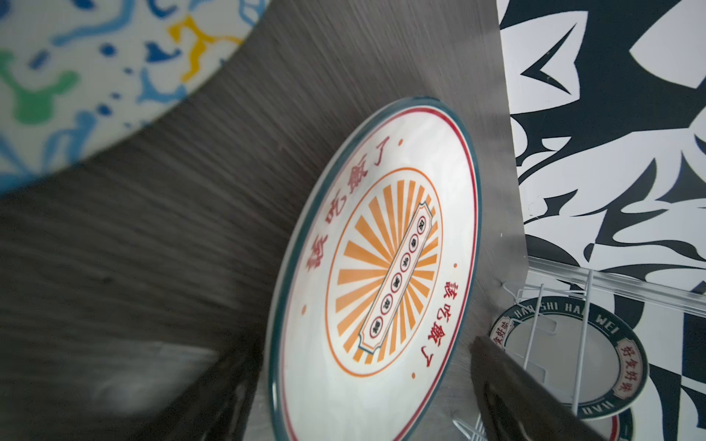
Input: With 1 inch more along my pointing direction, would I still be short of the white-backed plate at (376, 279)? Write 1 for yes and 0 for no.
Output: 1
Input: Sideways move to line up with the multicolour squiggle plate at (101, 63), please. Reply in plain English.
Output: Laterally, the multicolour squiggle plate at (101, 63) lies away from the gripper tips by 0.054 meters left.
